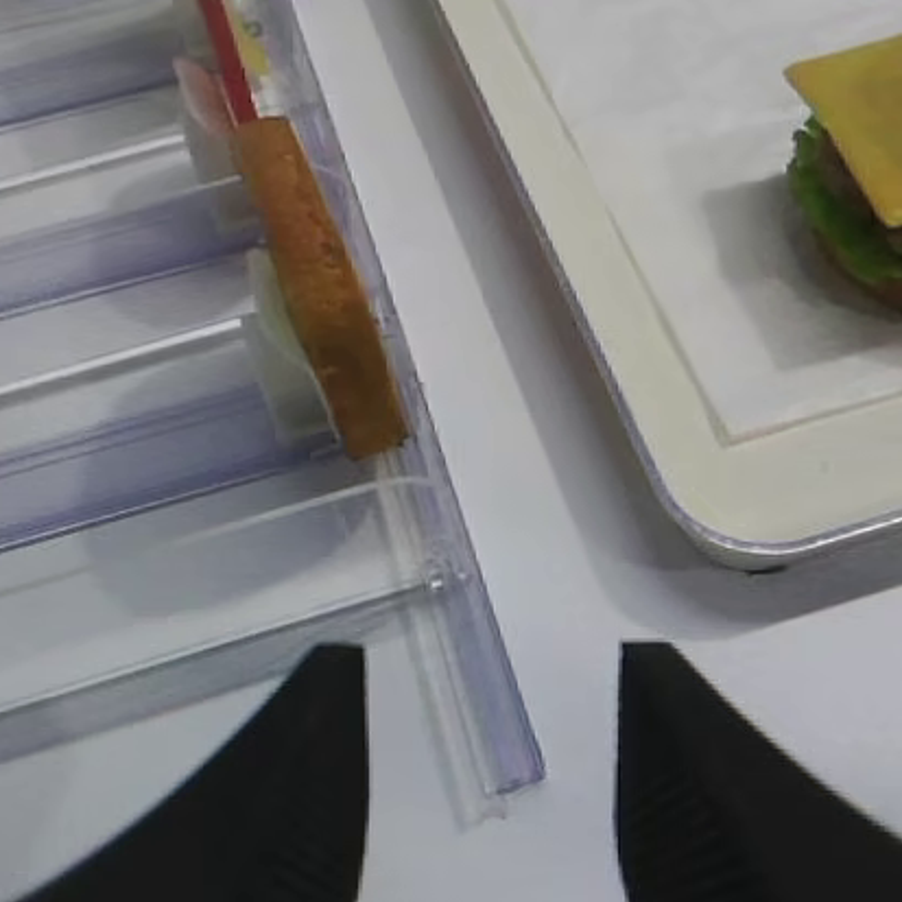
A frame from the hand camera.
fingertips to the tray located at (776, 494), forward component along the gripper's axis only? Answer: 190 mm
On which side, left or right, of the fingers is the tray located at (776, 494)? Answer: Right
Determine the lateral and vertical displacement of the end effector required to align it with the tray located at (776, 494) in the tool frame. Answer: Right by 87 mm, down by 52 mm
